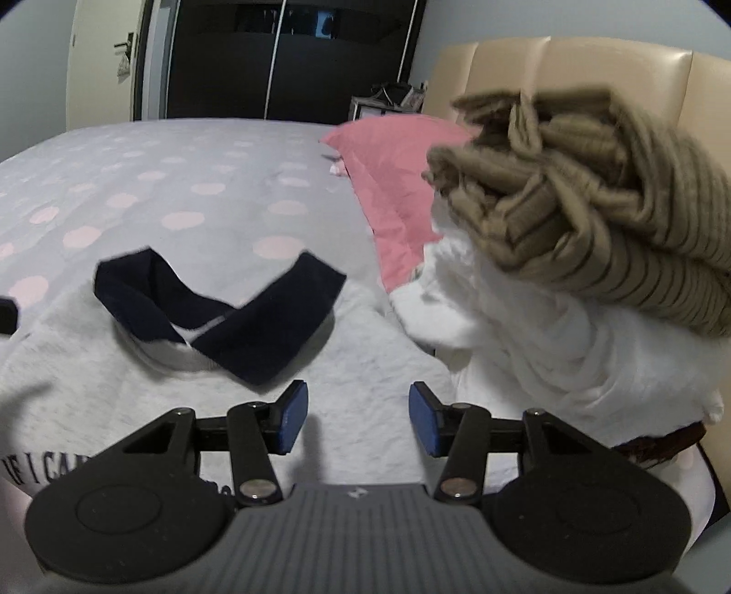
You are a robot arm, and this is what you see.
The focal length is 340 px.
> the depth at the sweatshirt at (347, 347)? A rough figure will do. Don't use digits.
one hundred eighty-five millimetres
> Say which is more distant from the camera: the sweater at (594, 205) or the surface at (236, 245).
the surface at (236, 245)
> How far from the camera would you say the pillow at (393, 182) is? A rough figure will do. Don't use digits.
five hundred eighty millimetres
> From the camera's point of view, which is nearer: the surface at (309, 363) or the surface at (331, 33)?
the surface at (309, 363)
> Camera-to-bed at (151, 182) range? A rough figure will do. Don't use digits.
five hundred seventy-three millimetres
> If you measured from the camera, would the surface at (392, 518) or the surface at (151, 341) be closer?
the surface at (392, 518)
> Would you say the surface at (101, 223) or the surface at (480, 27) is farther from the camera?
the surface at (480, 27)
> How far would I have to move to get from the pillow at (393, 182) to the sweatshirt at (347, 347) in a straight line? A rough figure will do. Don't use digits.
four hundred sixty-eight millimetres
